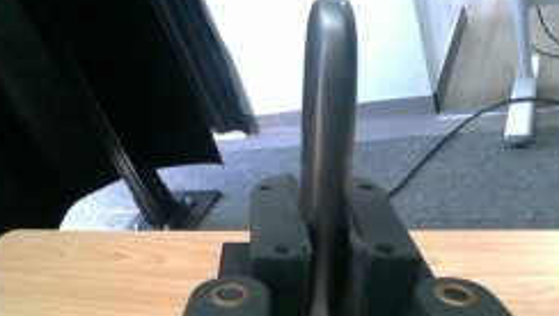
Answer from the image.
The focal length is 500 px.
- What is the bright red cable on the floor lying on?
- The cable is black, on carpet
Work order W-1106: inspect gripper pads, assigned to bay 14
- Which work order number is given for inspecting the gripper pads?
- W-1106
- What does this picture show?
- A smooth metal object stands between dark gripper parts in front of a light wooden surface, with a grey floor, a dark panel and a pale wall behind.
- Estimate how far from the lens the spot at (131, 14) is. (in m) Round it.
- 1.3 meters
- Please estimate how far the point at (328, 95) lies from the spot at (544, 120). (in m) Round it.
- 1.6 meters
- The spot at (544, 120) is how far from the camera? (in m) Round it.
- 1.5 meters
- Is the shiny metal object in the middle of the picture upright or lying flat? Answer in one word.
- Upright
